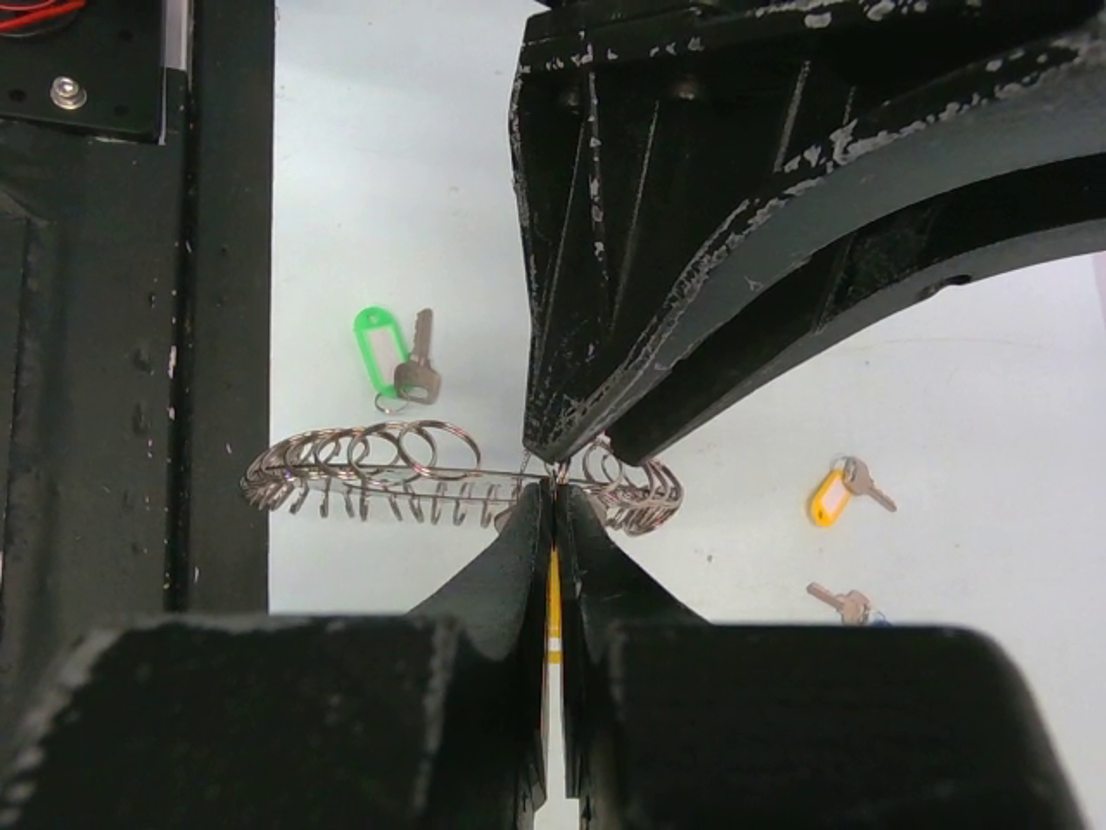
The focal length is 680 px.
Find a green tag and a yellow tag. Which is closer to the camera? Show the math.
Green tag: pixel (377, 336), depth: about 35.7 cm
Yellow tag: pixel (832, 497), depth: about 44.9 cm
Compare the depths: 35.7 < 44.9
Closer to the camera: green tag
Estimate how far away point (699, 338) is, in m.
0.115
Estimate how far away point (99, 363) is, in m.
0.305
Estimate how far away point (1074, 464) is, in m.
0.556
